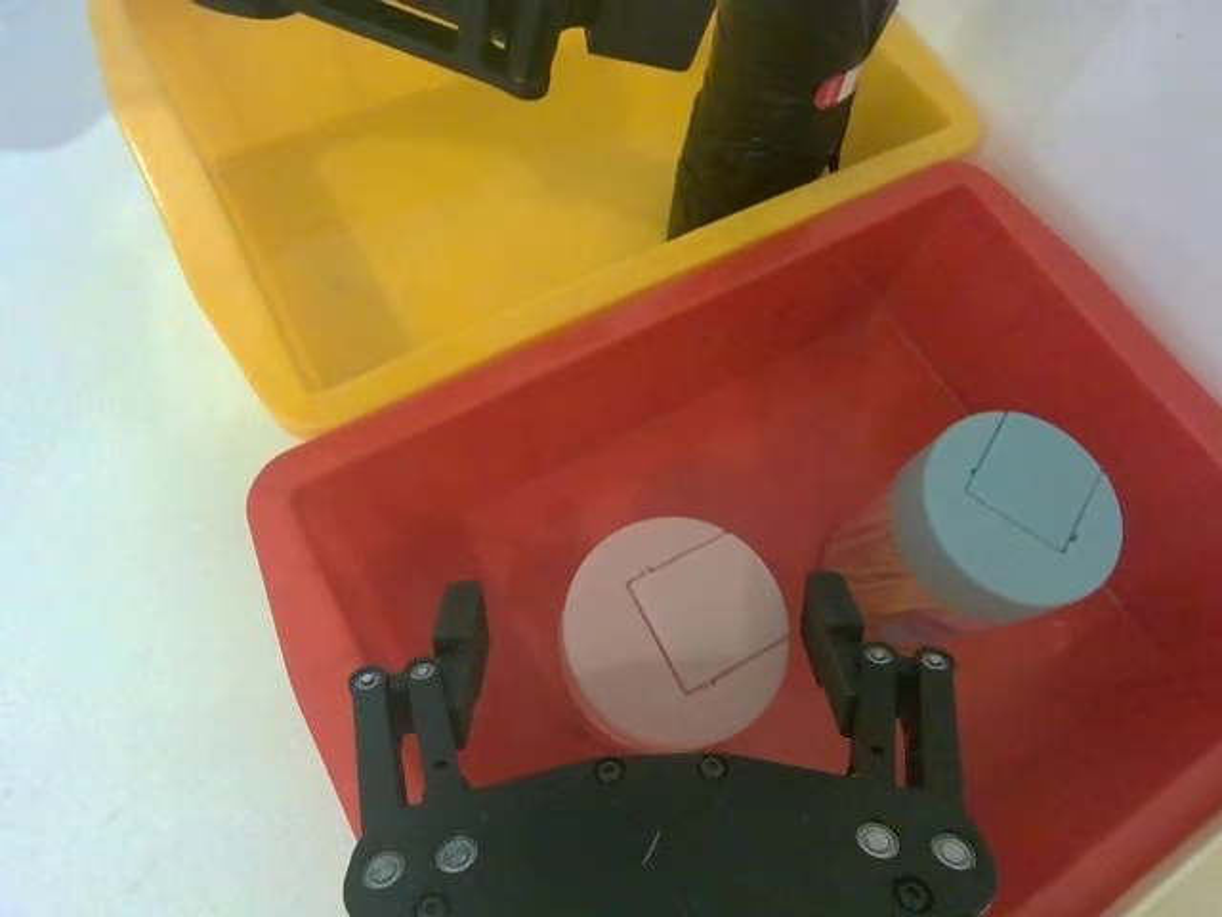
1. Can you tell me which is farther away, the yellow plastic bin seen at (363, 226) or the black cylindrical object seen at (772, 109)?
yellow plastic bin
